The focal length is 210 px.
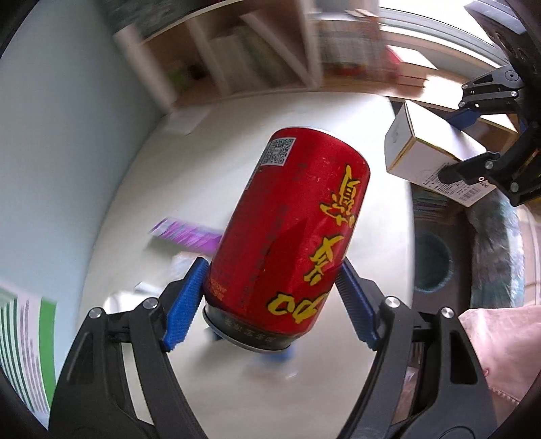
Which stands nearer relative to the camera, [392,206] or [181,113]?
[392,206]

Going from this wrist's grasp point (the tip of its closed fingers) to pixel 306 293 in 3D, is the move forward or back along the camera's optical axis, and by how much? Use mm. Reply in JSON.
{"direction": "back", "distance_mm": 52}

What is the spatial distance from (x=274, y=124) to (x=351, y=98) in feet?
0.643

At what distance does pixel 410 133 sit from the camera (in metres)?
0.111

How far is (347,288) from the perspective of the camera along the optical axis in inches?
3.45

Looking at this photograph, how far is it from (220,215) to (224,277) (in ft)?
0.887

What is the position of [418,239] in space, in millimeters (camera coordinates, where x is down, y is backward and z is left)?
(113, -690, -598)

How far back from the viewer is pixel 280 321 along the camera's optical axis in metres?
0.076

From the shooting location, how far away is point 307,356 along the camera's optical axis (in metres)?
0.215

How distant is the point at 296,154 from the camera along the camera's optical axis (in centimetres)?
8.1

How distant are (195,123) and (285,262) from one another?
1.779ft

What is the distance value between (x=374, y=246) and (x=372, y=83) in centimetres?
44.9

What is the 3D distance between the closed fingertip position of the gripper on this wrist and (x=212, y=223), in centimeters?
23.3

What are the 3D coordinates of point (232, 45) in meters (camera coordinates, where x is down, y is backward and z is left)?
(-0.414, -0.387, 0.096)

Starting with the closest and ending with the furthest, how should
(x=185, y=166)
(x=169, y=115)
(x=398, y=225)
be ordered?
1. (x=398, y=225)
2. (x=185, y=166)
3. (x=169, y=115)

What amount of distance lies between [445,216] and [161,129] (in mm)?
1366

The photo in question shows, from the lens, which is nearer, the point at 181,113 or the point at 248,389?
the point at 248,389

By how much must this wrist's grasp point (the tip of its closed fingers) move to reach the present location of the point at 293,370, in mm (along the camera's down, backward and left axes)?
(169, -79, -29)

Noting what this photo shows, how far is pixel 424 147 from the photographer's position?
10.7 cm

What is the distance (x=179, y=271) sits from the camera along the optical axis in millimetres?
267

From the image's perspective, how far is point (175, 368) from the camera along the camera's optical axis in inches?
9.24

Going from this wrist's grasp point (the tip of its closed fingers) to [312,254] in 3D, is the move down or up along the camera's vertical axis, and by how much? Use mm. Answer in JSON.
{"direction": "up", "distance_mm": 19}

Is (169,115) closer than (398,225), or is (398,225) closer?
(398,225)

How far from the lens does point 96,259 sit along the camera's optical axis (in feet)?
1.253

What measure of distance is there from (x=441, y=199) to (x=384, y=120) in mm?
682

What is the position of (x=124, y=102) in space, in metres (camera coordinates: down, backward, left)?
(-0.331, -0.445, 0.440)

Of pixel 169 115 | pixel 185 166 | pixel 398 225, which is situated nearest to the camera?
pixel 398 225
